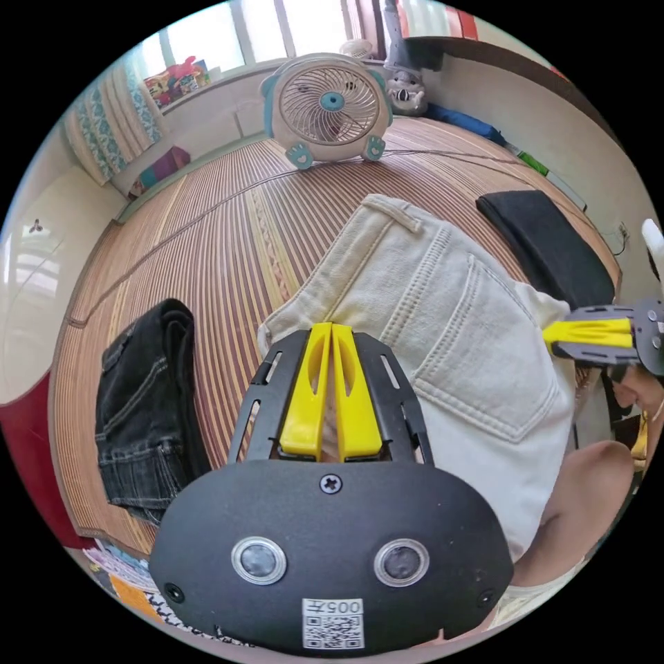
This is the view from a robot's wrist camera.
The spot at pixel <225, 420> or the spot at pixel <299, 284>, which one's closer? the spot at pixel <225, 420>
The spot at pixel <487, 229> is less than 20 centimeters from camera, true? no
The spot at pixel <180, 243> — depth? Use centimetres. about 39.1 centimeters
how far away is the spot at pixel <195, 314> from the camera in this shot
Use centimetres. about 28.2 centimeters
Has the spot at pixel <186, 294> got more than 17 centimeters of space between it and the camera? yes
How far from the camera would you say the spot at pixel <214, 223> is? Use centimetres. about 38.3 centimeters
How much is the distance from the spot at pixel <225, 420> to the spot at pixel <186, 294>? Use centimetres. about 25.3 centimeters
